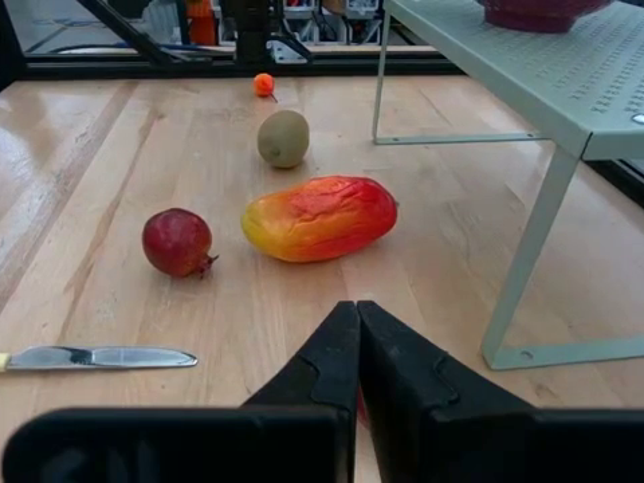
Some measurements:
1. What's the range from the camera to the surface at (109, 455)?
0.034 m
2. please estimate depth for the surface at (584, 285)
0.331 m
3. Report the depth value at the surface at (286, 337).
0.281 m
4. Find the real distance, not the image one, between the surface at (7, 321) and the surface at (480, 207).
0.392 m
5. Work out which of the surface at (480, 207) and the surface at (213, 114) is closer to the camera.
the surface at (480, 207)
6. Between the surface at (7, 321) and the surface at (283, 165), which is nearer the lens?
the surface at (7, 321)
